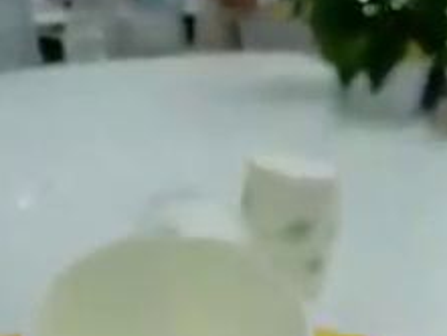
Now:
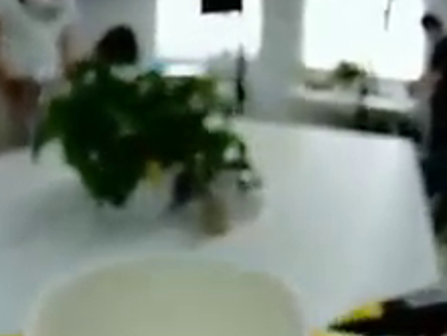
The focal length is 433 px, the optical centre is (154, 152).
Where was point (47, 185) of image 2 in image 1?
[272, 72]
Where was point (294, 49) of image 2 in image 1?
out of view
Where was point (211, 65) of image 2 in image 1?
hidden
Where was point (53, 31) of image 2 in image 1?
out of view
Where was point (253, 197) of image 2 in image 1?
out of view
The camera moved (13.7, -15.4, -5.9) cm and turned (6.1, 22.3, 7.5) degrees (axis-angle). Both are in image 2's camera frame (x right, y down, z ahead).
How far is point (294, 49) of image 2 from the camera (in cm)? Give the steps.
Same point in image 1: out of view, so can't triangulate
Depth ~ 506.5 cm
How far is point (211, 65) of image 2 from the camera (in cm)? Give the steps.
Same point in image 1: hidden, so can't triangulate
Depth ~ 536.0 cm
